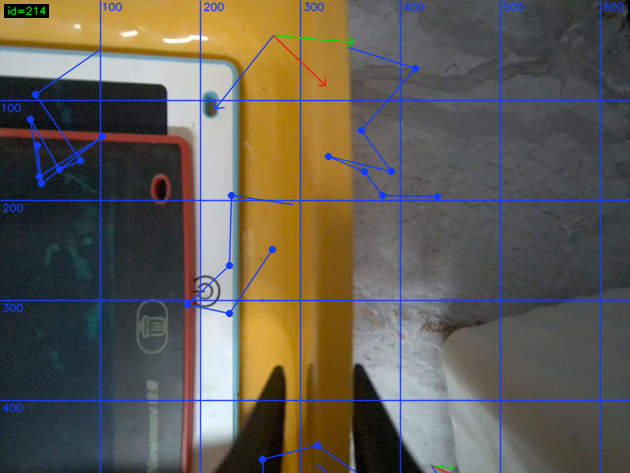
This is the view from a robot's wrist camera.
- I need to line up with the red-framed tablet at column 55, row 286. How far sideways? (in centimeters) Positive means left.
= +10.2
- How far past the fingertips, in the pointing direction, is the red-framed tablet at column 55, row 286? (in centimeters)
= 1.8
